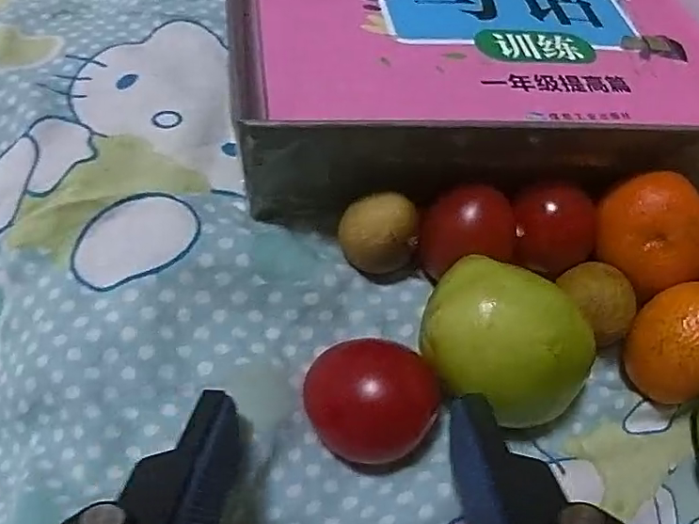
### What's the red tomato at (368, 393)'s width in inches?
1.2

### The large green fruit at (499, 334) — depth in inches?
5.0

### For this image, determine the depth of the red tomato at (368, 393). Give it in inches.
4.9

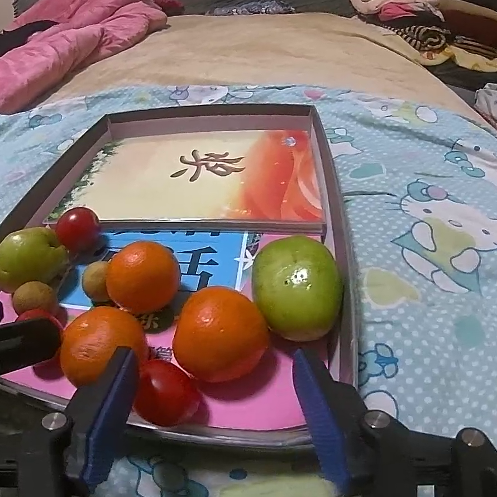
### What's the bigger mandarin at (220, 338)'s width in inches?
1.5

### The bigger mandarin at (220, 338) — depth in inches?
5.1

